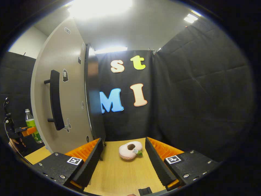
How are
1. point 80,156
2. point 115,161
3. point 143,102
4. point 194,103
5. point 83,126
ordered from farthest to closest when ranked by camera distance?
point 143,102 → point 194,103 → point 115,161 → point 83,126 → point 80,156

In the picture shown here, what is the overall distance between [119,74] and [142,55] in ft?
1.637

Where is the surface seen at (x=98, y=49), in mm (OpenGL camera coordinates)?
(-958, 1702, -2177)

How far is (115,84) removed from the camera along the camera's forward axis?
979 mm

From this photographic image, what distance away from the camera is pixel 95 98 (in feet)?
1.732

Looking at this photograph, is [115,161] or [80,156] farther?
[115,161]

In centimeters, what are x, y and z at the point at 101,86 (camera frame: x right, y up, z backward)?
(-33.3, 15.7, -95.8)

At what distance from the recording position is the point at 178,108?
2.225ft

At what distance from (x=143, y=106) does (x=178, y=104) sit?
38.8 centimetres

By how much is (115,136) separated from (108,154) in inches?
14.84

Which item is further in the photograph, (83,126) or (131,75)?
(131,75)

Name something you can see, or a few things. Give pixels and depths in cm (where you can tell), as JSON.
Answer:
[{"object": "pink doughnut-shaped plush toy", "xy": [130, 150], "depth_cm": 46.3}, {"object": "wooden table", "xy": [123, 174]}, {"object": "open door", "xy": [63, 95]}]

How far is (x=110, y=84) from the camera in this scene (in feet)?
3.190

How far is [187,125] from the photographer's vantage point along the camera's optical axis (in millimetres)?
560

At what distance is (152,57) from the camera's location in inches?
43.41

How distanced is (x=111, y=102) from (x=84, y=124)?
0.603m

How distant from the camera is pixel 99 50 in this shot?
7.049 ft

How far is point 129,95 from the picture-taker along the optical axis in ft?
3.163
